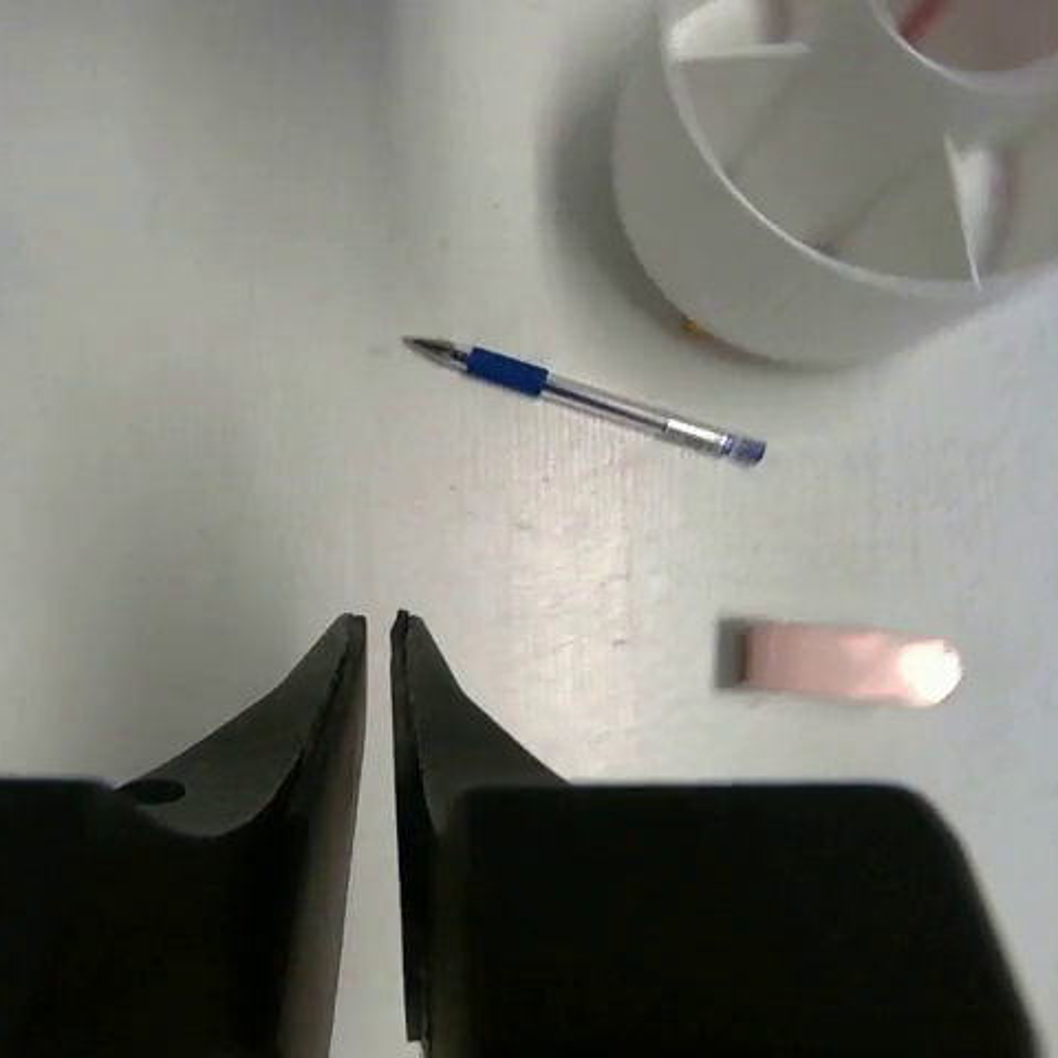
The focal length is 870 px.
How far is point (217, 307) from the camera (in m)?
0.322
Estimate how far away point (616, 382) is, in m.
0.323
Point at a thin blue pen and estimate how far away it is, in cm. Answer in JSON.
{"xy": [519, 375], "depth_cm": 31.8}
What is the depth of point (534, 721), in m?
0.309
